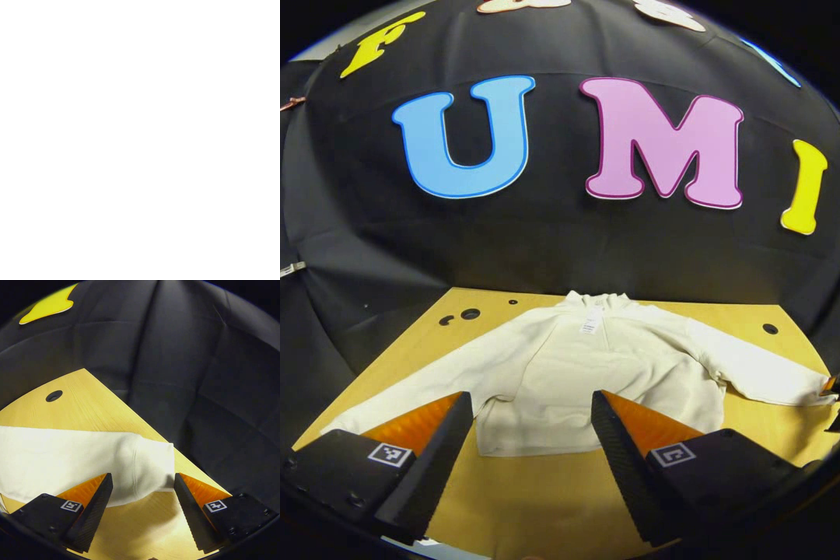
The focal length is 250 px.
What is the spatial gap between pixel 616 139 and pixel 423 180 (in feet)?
1.42

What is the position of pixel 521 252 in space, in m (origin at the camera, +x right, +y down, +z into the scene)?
(-0.092, -0.077, 0.601)

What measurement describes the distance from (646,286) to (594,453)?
46.4 centimetres

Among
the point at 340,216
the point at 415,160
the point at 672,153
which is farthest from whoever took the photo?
the point at 340,216

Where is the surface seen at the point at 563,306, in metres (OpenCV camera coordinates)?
(0.009, 0.077, 0.625)

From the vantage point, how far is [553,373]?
0.43m

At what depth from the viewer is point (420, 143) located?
41.5cm

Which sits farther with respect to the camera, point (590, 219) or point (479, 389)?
point (590, 219)

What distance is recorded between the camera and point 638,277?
0.60 metres

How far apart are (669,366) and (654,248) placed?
29.1 cm

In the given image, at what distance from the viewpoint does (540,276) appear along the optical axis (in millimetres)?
650

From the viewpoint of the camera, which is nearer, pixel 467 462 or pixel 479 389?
pixel 467 462

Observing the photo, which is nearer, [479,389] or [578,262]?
[479,389]

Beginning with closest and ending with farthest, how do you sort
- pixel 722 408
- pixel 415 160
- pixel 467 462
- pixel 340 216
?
pixel 467 462, pixel 722 408, pixel 415 160, pixel 340 216

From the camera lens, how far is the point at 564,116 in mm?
368

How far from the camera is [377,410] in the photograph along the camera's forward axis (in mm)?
305

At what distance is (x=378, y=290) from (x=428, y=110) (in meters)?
0.64

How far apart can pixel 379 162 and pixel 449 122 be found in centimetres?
24.1

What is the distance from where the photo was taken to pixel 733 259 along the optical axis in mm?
485

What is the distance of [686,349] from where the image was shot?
1.550 ft

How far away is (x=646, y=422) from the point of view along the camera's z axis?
10.4cm

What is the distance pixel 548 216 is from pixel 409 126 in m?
0.42

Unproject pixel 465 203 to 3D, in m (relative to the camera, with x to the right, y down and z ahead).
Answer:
(-0.215, -0.203, 0.518)
